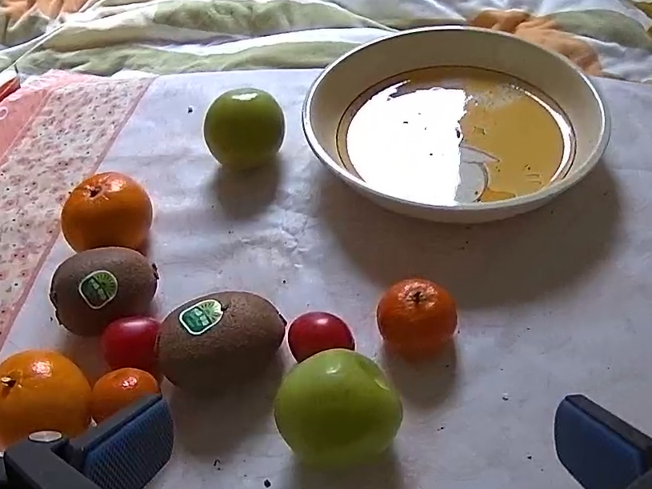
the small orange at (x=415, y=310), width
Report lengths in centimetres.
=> 4.0 centimetres wide.
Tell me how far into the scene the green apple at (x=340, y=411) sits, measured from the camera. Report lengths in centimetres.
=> Approximately 24.0 centimetres.
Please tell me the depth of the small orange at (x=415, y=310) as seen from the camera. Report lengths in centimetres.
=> The depth is 28.6 centimetres.
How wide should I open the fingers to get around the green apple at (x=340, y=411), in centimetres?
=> Looks like 5.1 centimetres.
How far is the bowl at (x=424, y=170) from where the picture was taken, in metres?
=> Maybe 0.381 metres.
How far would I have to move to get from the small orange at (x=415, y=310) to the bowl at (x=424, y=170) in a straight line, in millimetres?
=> Around 127 millimetres.
